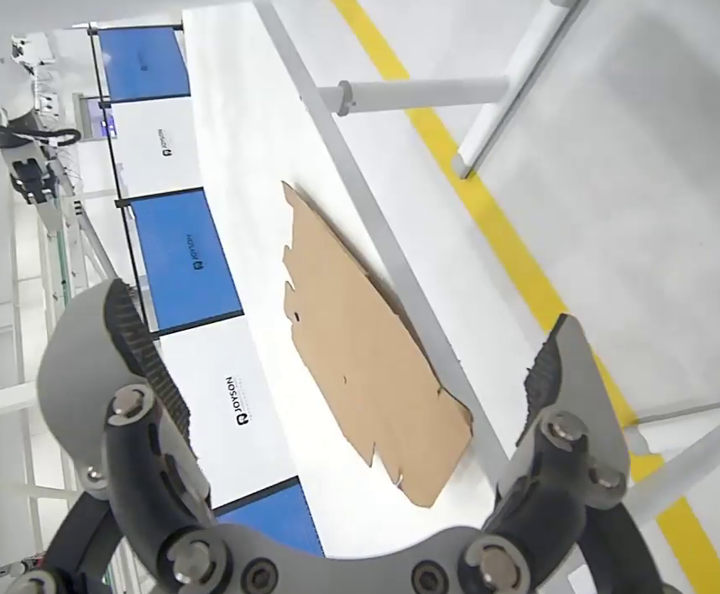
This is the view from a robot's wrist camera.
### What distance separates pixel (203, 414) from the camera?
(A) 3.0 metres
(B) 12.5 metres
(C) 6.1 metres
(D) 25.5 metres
(A) 3.0 metres

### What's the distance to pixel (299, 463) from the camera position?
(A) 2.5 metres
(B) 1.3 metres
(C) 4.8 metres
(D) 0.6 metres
(D) 0.6 metres

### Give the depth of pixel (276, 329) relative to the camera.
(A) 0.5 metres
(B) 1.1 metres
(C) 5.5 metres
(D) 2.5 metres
(A) 0.5 metres

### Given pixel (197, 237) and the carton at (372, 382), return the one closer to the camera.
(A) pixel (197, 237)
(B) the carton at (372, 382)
(B) the carton at (372, 382)

